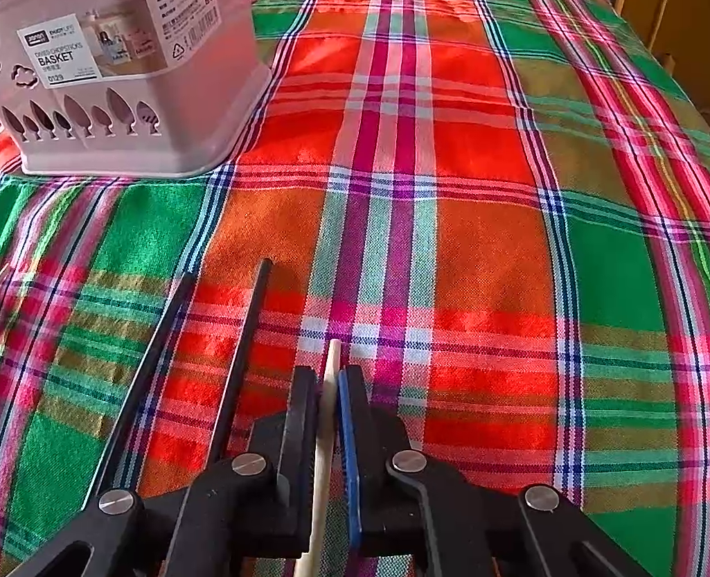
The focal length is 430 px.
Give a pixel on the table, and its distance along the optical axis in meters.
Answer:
[533, 223], 0.155 meters

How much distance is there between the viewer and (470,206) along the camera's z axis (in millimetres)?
160

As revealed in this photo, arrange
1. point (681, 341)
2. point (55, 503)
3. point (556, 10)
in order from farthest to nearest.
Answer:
point (556, 10) → point (681, 341) → point (55, 503)

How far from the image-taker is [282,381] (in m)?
0.13

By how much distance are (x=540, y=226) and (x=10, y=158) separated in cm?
30.5

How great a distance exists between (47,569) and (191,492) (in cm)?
3.2

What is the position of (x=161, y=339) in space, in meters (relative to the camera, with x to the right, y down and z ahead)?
(-0.067, 0.018, 0.137)

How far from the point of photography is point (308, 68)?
22.0 cm

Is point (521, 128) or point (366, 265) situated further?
point (521, 128)

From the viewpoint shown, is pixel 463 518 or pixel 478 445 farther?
pixel 478 445

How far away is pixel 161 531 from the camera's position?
2.45 inches

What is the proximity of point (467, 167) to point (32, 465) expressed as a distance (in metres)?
0.21

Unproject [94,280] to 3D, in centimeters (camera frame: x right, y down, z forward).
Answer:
(-10.6, -0.2, 15.1)

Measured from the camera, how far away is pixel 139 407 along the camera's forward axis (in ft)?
0.41

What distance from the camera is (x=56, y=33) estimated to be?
11.6 cm

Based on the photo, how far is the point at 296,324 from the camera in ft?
0.46

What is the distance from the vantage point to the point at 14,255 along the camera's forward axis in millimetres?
160

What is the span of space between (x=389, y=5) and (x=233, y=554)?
1.116 ft
